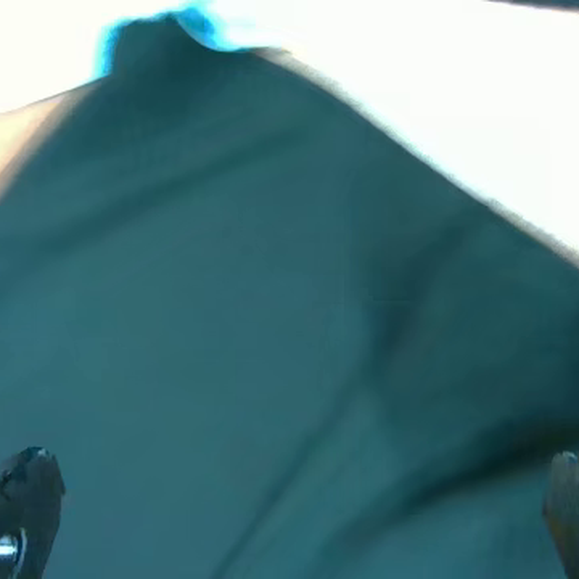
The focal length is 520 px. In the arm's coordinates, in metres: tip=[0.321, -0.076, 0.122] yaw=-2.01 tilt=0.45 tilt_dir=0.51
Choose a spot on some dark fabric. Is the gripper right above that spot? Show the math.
Dark fabric: at (301, 359)
Spot straight below the gripper: (420, 321)
Error right in the image ≈ -0.053 m
Error up in the image ≈ -0.023 m
Image right, in the arm's axes = (cos(yaw), sin(yaw)) = (cos(-2.01), sin(-2.01)) = (-0.425, -0.905)
Image up, in the arm's axes = (-sin(yaw), cos(yaw)) = (0.905, -0.425)
Move = error right * image right + error up * image up = -0.053 * (-0.425, -0.905) + (-0.023) * (0.905, -0.425) = (0.002, 0.058) m
New position = tip + move = (0.321, -0.076) + (0.002, 0.058) = (0.323, -0.018) m
Length of the move = sqrt(0.002^2 + 0.058^2) = 0.058 m
Lined up (within 0.02 m)? 0.058 >= 0.02, so no
